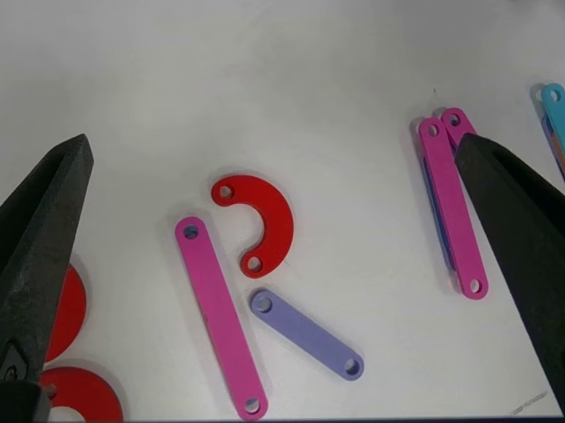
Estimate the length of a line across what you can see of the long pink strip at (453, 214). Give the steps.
Physical size ≈ 12.9 cm
Endpoints: (427, 118), (476, 298)
Size in pixels = sqrt((476 - 427)^2 + (298 - 118)^2) = 187 px
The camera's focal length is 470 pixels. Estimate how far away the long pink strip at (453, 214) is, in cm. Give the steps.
Depth = focal length * physical size / size in pixels = 470 * 12.9 / 187 = 32.4 cm
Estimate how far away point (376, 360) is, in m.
0.314
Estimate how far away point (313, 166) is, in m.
0.326
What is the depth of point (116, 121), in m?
0.308
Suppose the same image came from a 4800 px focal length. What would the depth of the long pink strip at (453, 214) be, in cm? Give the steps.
Depth = focal length * physical size / size in pixels = 4800 * 12.9 / 187 = 331.1 cm
